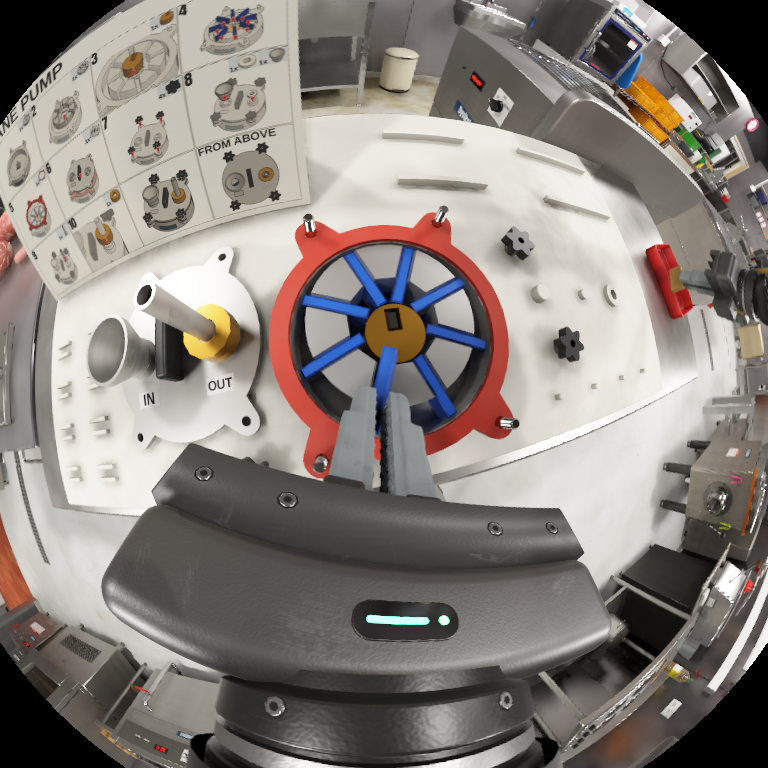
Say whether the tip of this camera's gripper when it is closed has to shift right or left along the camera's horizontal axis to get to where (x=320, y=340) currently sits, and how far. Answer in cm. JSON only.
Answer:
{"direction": "left", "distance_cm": 4.1}

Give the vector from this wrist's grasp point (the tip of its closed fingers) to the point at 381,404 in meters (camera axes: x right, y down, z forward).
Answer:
(0.002, 0.000, 0.002)

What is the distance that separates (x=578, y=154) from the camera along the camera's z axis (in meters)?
0.361

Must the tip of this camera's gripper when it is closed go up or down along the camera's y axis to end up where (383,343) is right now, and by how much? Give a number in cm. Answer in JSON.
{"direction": "up", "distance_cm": 4.0}

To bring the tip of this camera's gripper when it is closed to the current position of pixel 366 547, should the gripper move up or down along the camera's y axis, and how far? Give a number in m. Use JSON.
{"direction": "down", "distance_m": 0.021}

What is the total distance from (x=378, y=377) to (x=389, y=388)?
1.4 centimetres

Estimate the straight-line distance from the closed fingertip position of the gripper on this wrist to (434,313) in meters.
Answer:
0.094

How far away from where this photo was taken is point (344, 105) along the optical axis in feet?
4.049

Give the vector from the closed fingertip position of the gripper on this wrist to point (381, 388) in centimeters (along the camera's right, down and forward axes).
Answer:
(0.2, -0.9, 0.3)

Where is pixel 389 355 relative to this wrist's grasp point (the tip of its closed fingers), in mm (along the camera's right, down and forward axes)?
(6, -28, 5)

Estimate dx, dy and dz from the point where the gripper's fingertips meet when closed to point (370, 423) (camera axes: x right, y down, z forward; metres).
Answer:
(-0.003, 0.005, -0.037)

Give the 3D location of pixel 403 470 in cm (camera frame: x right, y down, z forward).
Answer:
(0.7, 3.0, 9.3)

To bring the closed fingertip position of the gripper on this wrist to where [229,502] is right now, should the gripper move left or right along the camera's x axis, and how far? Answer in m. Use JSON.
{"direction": "left", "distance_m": 0.029}

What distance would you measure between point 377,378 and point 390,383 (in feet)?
0.040

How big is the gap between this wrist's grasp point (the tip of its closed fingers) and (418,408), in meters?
0.085

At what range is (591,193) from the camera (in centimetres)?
32.8

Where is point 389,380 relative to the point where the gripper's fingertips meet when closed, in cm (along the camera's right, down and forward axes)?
(0.6, -1.4, 0.5)

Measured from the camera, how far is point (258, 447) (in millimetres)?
231

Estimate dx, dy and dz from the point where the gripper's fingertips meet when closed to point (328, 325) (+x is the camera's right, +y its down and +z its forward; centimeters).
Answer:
(-3.6, -5.3, 3.9)

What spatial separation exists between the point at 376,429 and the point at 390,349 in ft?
0.150
